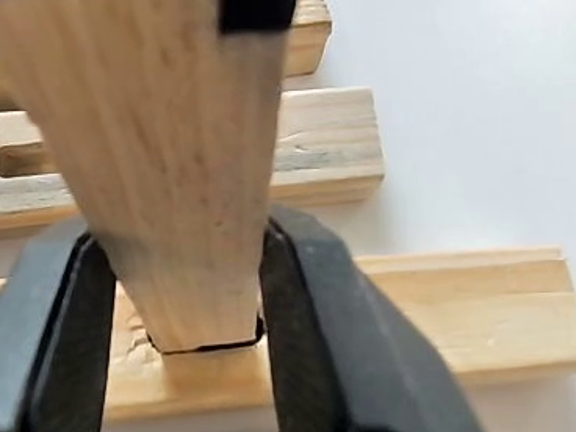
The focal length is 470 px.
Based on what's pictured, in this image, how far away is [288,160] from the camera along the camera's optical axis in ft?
0.457

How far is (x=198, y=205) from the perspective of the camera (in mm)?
62

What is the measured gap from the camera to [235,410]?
11.6 centimetres

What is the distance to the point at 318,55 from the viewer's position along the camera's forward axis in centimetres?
15.8

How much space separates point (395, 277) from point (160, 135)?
0.090 meters

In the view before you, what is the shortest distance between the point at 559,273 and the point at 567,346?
0.74 inches

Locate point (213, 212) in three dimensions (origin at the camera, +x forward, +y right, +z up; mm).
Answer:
(64, -10, 1)

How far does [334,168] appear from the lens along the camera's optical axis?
14.2 cm

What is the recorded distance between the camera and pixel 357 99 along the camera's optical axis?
0.494ft

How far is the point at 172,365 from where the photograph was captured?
0.110 m

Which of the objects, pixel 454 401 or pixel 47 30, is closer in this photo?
pixel 47 30

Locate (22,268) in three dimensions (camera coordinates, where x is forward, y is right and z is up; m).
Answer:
(0.066, -0.039, -0.008)

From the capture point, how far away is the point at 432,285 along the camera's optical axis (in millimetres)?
131

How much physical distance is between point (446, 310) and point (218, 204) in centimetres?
8.6

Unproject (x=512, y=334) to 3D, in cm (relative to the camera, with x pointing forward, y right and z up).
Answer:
(13.1, 5.4, -2.9)

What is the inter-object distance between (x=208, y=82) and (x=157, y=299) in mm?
51

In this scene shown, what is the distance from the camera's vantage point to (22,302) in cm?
6.1

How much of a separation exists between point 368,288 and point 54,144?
0.046m

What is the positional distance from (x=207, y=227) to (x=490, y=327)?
0.091 m
